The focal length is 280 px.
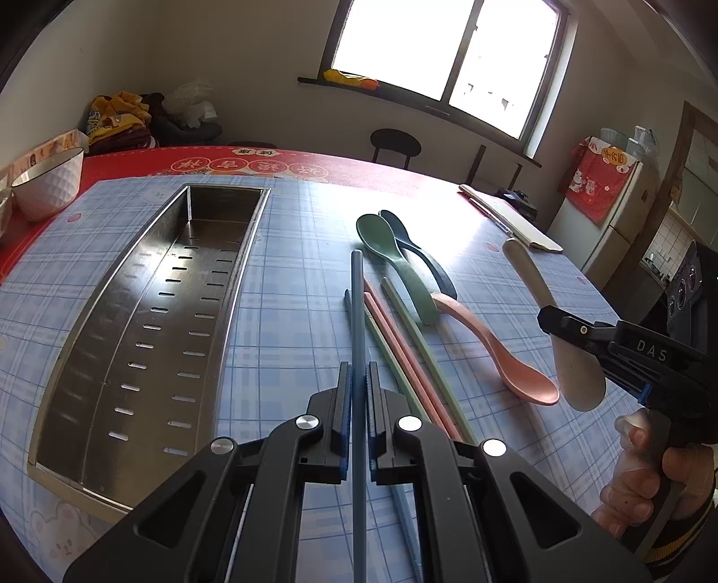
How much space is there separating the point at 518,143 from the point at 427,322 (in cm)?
185.0

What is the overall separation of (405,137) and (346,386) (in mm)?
1294

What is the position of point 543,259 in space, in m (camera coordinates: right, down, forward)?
(0.355, -0.073, 0.435)

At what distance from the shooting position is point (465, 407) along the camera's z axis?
0.17 meters

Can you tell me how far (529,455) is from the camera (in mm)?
143

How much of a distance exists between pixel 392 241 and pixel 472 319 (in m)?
0.12

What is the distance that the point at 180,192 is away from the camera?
211 millimetres

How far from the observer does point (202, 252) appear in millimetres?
215

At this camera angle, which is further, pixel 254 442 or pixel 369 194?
pixel 369 194

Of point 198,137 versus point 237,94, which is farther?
point 237,94

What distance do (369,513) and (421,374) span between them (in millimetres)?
94

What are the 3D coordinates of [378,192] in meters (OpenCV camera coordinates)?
(0.035, -0.176, 0.435)

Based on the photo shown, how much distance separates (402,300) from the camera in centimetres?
23.5

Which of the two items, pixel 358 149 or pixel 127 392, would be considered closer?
pixel 127 392

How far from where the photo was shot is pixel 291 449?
6.5 cm

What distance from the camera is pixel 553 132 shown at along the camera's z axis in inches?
47.67

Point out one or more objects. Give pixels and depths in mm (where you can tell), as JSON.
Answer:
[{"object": "checked tablecloth", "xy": [476, 238], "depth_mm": 399}, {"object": "steel tray", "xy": [148, 314], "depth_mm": 153}, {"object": "blown-out window", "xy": [442, 47]}]

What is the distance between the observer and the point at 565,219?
4.701 feet
